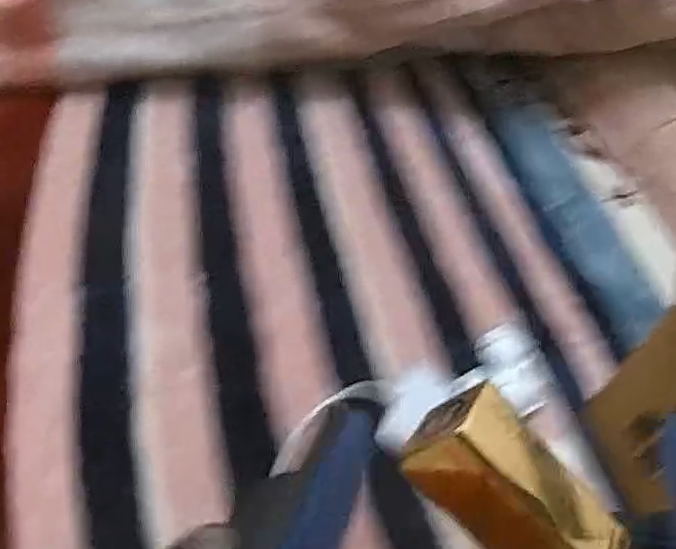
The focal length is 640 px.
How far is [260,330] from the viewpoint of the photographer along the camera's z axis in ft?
1.13

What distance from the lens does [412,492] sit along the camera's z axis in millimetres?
299

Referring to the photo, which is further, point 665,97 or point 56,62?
point 665,97

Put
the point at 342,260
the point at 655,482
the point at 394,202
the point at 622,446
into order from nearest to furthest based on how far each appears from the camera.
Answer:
the point at 655,482, the point at 622,446, the point at 342,260, the point at 394,202

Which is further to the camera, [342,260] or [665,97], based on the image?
[665,97]

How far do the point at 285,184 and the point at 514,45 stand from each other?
31.7 centimetres

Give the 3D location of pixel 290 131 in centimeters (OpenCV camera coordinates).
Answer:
(-4.0, -10.9, 48.2)

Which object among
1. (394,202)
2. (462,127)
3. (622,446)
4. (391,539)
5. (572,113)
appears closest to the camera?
(391,539)

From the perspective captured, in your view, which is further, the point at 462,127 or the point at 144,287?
the point at 462,127

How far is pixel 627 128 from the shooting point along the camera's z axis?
586 millimetres

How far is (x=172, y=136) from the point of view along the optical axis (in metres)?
0.44

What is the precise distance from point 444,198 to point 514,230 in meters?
0.06

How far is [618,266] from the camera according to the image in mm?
479

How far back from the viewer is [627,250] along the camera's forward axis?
50.0 centimetres

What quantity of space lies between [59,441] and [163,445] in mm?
50

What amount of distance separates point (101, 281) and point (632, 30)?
56.4 centimetres

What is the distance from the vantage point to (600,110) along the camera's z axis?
61.1cm

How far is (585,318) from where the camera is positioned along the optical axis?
425 mm

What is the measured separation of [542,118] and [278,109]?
0.29 m

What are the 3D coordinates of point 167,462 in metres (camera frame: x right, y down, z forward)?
(-0.082, 0.085, 0.276)

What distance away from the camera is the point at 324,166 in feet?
1.52

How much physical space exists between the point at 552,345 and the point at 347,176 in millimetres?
191

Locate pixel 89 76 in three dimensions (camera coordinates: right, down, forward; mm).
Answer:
(-194, -141, 434)
